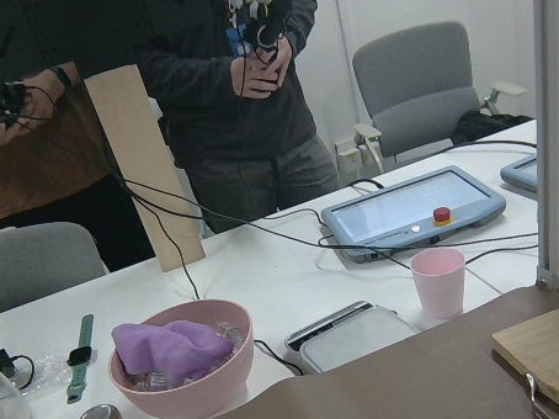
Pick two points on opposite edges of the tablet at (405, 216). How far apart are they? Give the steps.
Real span ~ 29.6 cm
Opposite edges: (337, 240), (489, 188)
Apparent span = sqrt((489 - 337)**2 + (240 - 188)**2) = 161 px
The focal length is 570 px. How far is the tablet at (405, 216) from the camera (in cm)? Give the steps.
Distance = focal length * real span / apparent span = 570 * 29.6 / 161 = 104.8 cm
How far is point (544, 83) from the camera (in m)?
0.525
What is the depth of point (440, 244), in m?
0.986
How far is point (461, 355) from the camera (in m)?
0.593
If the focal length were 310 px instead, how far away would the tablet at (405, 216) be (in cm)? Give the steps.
Distance = focal length * real span / apparent span = 310 * 29.6 / 161 = 57.0 cm
